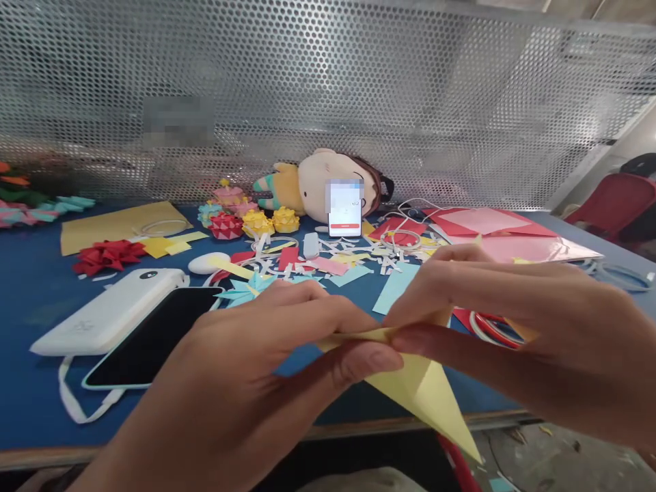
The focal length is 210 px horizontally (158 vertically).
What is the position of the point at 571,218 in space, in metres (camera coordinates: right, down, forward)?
(2.252, -0.334, 1.690)

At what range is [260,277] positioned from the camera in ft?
1.21

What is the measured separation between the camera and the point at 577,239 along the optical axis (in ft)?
1.49

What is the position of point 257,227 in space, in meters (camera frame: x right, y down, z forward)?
(-0.143, -0.051, 0.470)

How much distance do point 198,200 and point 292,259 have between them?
474mm

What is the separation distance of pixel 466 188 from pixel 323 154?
44.1 centimetres

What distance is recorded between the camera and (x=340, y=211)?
0.47 metres

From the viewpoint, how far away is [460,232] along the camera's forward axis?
0.48m

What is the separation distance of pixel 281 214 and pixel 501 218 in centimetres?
60.6

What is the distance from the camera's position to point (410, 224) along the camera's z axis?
517 millimetres

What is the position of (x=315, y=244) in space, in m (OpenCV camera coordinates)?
(-0.024, -0.002, 0.443)

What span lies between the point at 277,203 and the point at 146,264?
0.30 meters

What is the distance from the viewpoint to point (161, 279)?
13.98 inches

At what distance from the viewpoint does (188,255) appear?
447 mm

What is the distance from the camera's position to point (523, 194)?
590mm

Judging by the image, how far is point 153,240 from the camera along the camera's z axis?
0.49 meters
